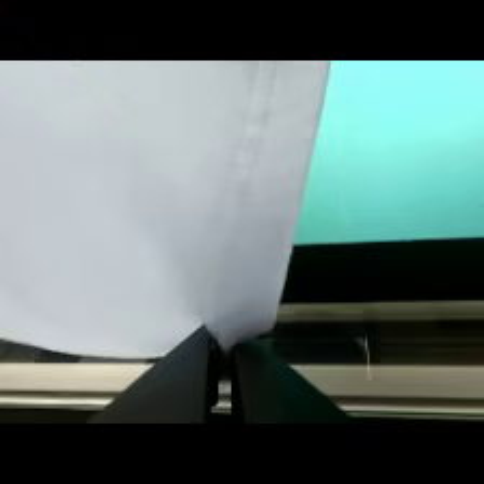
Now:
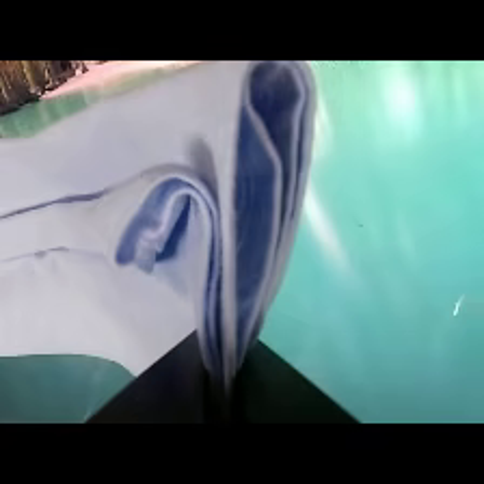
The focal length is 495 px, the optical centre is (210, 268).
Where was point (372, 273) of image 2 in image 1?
out of view
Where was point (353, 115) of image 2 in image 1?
out of view
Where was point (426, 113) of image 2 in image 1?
out of view
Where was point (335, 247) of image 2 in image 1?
out of view
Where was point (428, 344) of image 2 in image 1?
out of view
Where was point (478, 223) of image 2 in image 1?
out of view
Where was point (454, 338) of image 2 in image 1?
out of view
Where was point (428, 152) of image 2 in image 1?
out of view
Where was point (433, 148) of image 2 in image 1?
out of view
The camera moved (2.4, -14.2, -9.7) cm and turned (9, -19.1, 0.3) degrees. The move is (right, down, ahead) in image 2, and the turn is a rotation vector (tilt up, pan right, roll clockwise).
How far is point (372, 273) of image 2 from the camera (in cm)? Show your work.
Match in image 1: out of view, so can't triangulate
Estimated depth ≈ 29.6 cm
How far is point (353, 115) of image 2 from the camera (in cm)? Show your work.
Match in image 1: out of view, so can't triangulate
Estimated depth ≈ 26.5 cm
